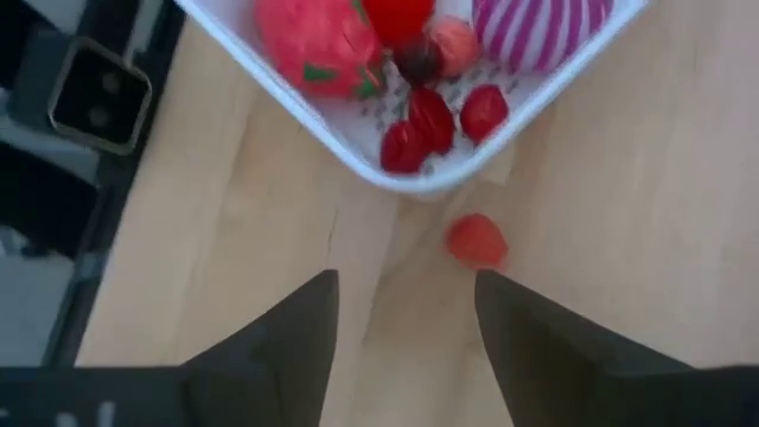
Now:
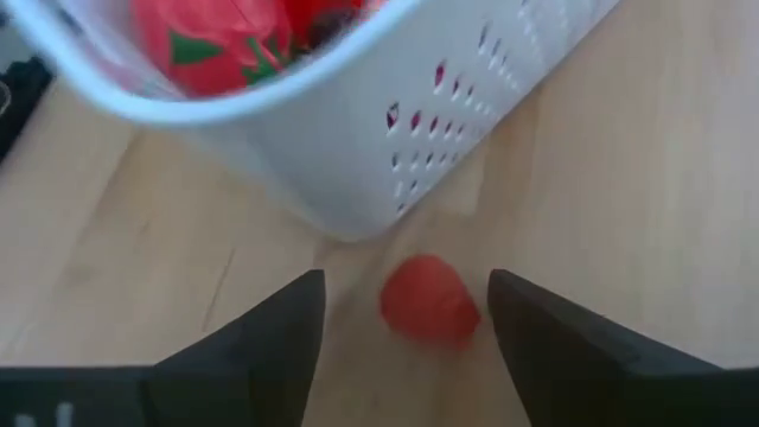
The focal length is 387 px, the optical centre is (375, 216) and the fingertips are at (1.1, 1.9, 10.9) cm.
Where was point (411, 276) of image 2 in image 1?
[468, 228]
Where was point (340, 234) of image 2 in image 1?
[415, 197]
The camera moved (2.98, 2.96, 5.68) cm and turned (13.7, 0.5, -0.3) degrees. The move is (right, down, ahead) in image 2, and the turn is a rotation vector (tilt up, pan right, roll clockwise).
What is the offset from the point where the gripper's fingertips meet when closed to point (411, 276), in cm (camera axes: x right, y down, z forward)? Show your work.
Match in image 1: (468, 228)
Lens distortion: small
Corrected for the turn = (468, 228) rotated by (-13.7, -0.5, 0.3) degrees = (467, 324)
Parallax in x = 467 − 411 = 56 px
Pixels from centre = 467 − 375 = 92 px
Depth = (focal length × move right − pixels from centre × move ahead) ÷ parallax = (387 × 2.98 − 92 × 5.68) ÷ 56 = (1153.26 − 522.56) ÷ 56 = 630.7 ÷ 56 = 11.3 cm
Right of the camera = (x − centre x) × depth ÷ focal length = (411 − 375) × 11.3 ÷ 387 = 1.1 cm
Down from the camera = (y − centre y) × depth ÷ focal length = (276 − 216) × 11.3 ÷ 387 = 1.8 cm
From the fingertips = (right, down, depth) − fingertips = (1.1, 1.8, 11.3) − (1.1, 1.9, 10.9) = (0.0, -0.1, 0.4) cm
If I closed now, would that point be between the fingertips? yes
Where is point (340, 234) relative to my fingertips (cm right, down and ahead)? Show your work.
Match in image 1: (415, 197)
Lens distortion: small
Corrected for the turn = (415, 197) rotated by (-13.7, -0.5, 0.3) degrees = (412, 291)
Parallax in x = 412 − 340 = 72 px
Pixels from centre = 412 − 375 = 37 px
Depth = (focal length × move right − pixels from centre × move ahead) ÷ parallax = (387 × 2.98 − 37 × 5.68) ÷ 72 = (1153.26 − 210.16) ÷ 72 = 943.1 ÷ 72 = 13.1 cm
Right of the camera = (x − centre x) × depth ÷ focal length = (340 − 375) × 13.1 ÷ 387 = -1.2 cm
Down from the camera = (y − centre y) × depth ÷ focal length = (234 − 216) × 13.1 ÷ 387 = 0.6 cm
From the fingertips = (right, down, depth) − fingertips = (-1.2, 0.6, 13.1) − (1.1, 1.9, 10.9) = (-2.3, -1.3, 2.2) cm
If I closed now, would that point be between the fingertips? no
